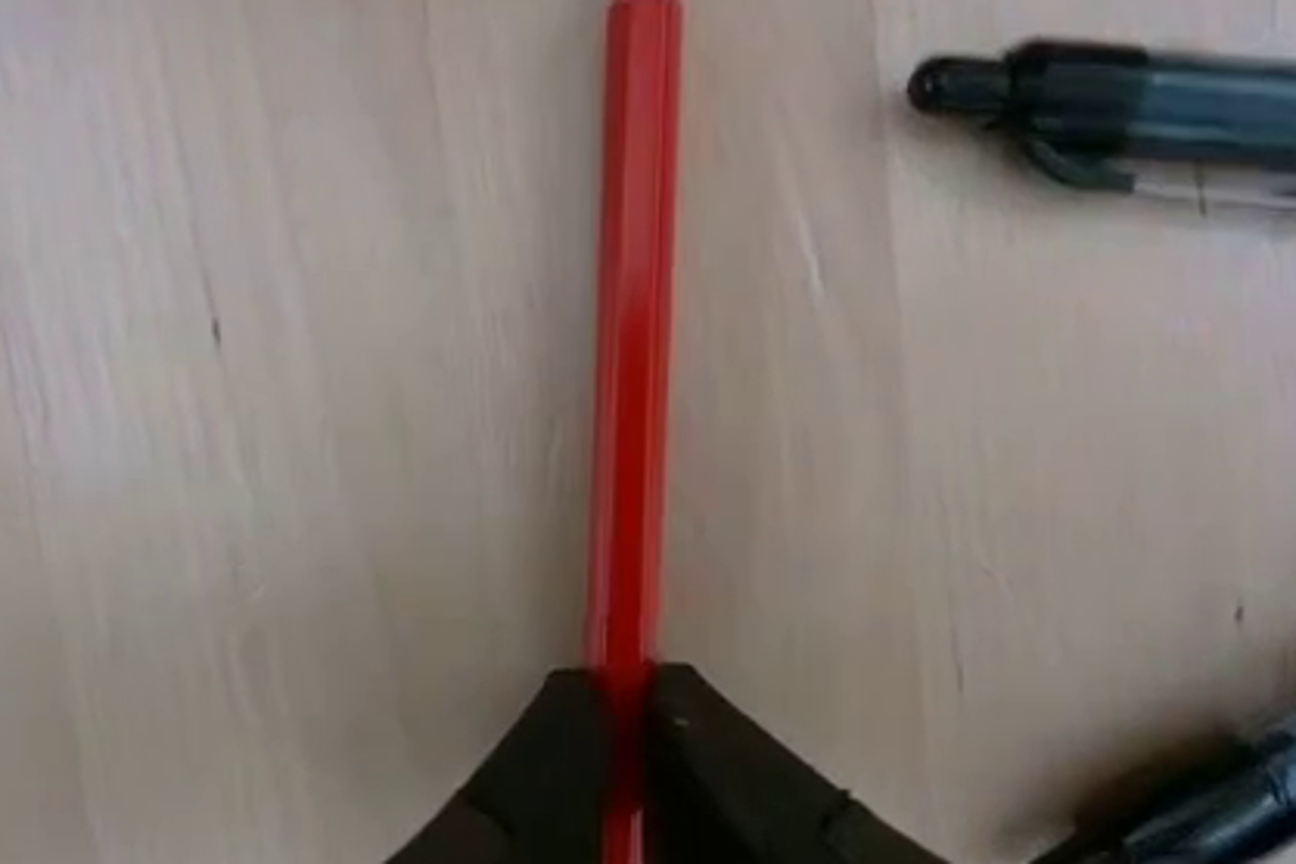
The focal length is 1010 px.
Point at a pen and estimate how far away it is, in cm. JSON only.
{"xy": [1095, 107], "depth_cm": 9.6}
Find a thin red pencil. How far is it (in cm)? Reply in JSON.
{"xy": [638, 94], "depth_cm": 9.8}
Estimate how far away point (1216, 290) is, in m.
0.105
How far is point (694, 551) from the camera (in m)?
0.107
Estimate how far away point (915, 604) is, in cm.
10.8
